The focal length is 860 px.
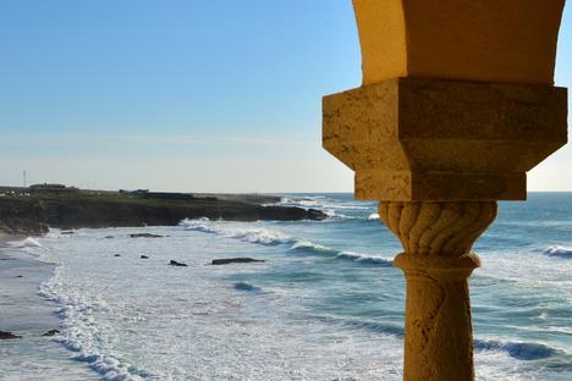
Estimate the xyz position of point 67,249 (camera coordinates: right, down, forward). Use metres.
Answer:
(-9.44, 2.60, 39.06)

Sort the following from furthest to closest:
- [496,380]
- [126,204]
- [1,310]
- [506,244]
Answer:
[126,204], [506,244], [1,310], [496,380]

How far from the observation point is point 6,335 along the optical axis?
55.2 ft

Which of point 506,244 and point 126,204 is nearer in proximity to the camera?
point 506,244

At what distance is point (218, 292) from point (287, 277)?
485 cm

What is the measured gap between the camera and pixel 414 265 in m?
2.57

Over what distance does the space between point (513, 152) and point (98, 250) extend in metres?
37.3

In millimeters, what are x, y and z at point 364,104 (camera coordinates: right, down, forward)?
(241, -261, 2608)

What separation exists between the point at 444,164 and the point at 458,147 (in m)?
0.07

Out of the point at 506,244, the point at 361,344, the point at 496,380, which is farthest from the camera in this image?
the point at 506,244

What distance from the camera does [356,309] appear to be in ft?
73.7

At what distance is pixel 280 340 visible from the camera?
58.0 feet

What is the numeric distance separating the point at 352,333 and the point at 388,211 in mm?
16285

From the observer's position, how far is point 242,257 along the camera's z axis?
36752 millimetres

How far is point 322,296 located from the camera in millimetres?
25348

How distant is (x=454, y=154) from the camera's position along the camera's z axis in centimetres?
251

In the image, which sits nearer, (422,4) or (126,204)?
(422,4)

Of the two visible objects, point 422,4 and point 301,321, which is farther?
point 301,321

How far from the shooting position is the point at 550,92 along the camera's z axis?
8.52 ft

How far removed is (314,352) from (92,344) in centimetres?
406

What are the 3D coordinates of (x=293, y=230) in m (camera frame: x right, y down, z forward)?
(0.58, 2.57, 56.11)

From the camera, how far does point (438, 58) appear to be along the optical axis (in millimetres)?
2472

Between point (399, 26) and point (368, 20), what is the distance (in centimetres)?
22
